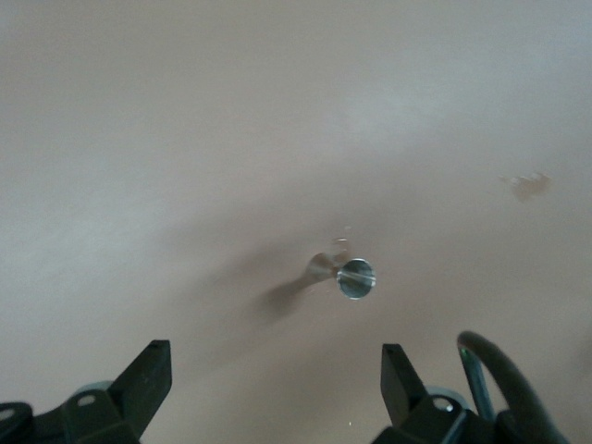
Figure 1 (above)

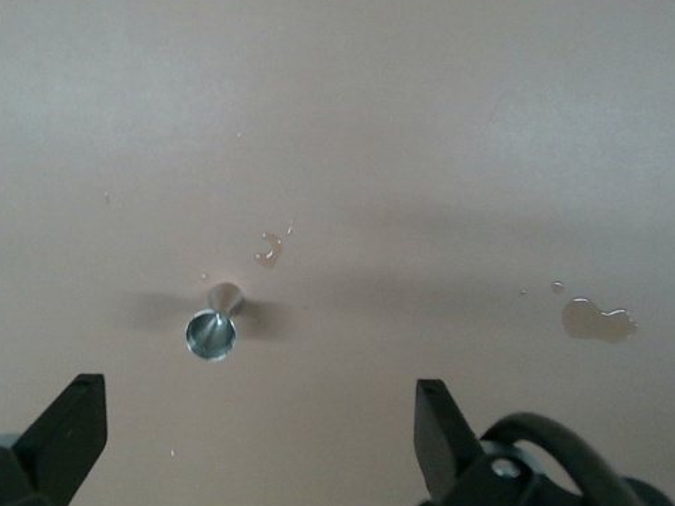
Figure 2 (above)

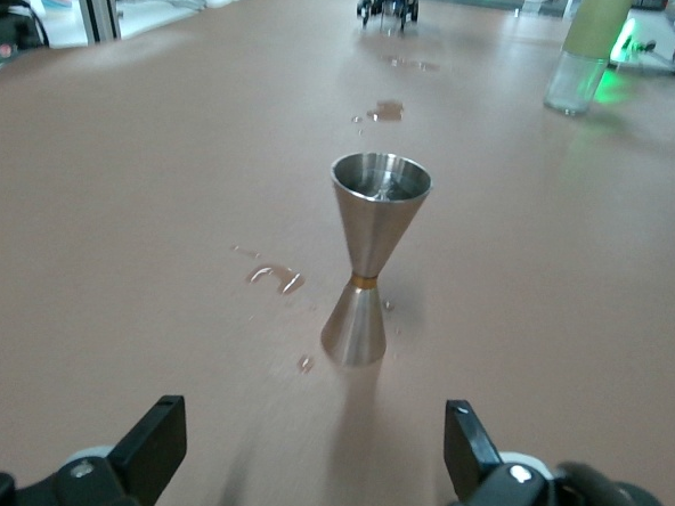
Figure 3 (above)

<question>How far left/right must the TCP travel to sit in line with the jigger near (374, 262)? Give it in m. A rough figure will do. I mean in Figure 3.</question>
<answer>right: 0.03 metres</answer>
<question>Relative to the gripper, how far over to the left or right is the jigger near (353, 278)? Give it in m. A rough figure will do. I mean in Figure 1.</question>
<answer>right: 0.08 metres</answer>
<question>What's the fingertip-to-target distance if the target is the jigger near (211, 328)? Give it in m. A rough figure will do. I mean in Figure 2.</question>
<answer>0.36 metres</answer>
